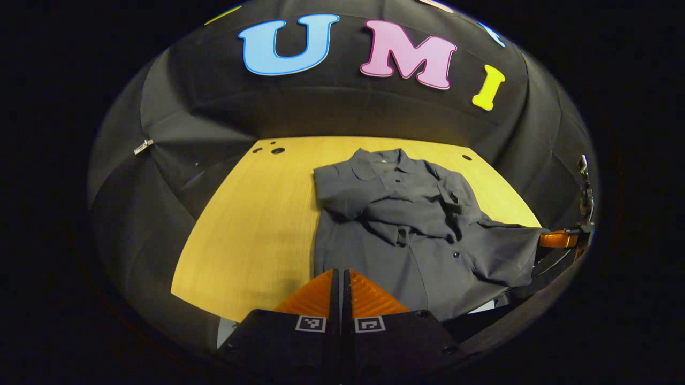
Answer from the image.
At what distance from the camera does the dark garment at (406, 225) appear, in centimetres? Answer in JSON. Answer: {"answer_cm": 29.2}
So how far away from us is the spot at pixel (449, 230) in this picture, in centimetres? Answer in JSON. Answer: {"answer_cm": 28.8}
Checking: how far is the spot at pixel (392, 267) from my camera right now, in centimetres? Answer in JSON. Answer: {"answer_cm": 26.2}
